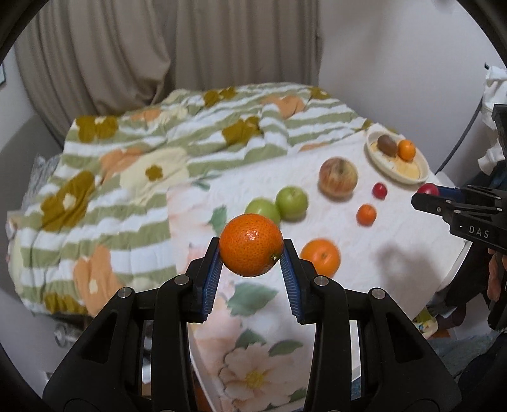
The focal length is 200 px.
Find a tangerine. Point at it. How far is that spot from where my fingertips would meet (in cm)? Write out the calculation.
Where the fingertips would meet: pixel (251, 244), depth: about 13.1 cm
Tangerine: pixel (251, 244), depth: about 9.7 cm
Forward = object depth - fingertip depth = 9.7 - 13.1 = -3.4 cm
Right of the fingertips: about 0.0 cm
Down from the fingertips: about -0.9 cm
Total distance = sqrt(forward^2 + right^2 + down^2) = sqrt((-3.4)^2 + 0.0^2 + (-0.9)^2) = 3.5 cm
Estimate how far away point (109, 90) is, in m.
0.847
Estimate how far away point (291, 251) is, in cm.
10.2
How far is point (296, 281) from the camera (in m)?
0.079
